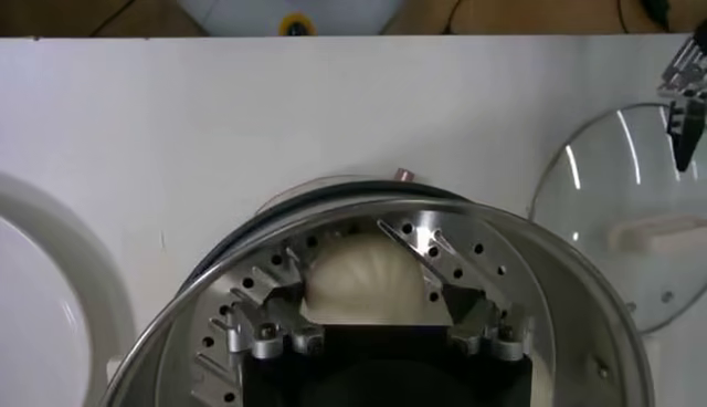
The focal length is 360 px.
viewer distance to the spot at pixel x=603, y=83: 40.6cm
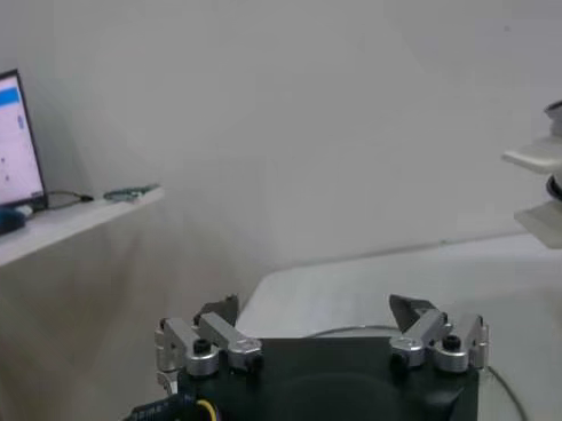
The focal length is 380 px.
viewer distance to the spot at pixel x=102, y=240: 80.0cm
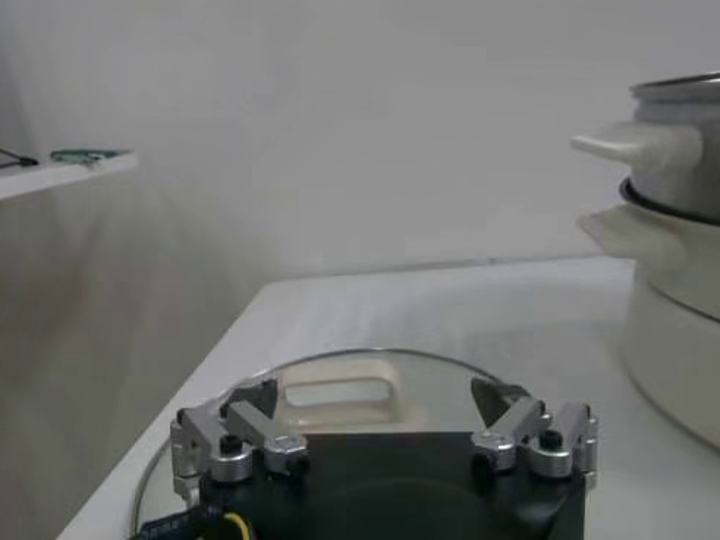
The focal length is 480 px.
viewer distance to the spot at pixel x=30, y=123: 69.9cm
